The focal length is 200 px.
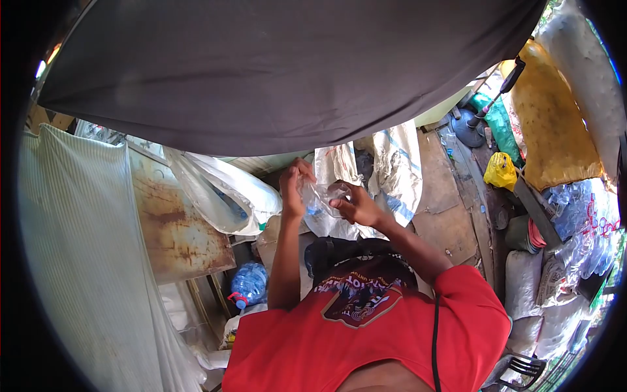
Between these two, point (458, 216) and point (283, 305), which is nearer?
point (283, 305)

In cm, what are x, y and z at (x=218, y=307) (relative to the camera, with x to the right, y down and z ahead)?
(-72.3, 83.1, 99.6)

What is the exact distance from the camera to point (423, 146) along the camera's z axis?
4.848 ft

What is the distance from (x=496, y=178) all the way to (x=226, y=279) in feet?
7.530

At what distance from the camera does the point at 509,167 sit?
47.91 inches

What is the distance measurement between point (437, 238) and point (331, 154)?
3.492 feet

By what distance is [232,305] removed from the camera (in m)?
1.047

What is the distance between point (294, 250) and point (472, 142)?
69.32 inches

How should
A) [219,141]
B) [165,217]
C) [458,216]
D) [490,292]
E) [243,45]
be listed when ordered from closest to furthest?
[490,292]
[243,45]
[219,141]
[165,217]
[458,216]

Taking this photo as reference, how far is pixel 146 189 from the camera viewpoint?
0.676 metres

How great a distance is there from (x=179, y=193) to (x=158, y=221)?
0.891 feet

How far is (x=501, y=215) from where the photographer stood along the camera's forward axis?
4.088 ft

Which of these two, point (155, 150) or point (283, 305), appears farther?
point (155, 150)

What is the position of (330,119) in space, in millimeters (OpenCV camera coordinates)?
(12, -241, 741)

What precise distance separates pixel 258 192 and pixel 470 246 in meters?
1.612

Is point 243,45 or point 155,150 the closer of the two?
point 243,45

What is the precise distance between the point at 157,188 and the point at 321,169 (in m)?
0.876

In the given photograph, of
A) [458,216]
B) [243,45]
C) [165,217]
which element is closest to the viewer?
[243,45]

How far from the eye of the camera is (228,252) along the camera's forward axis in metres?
1.225

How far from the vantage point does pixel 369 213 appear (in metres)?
0.397

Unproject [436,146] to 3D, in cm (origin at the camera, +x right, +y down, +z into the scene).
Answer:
(90.8, -30.4, 147.4)

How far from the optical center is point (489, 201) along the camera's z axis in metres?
1.318

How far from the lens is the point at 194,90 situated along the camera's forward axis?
413 millimetres
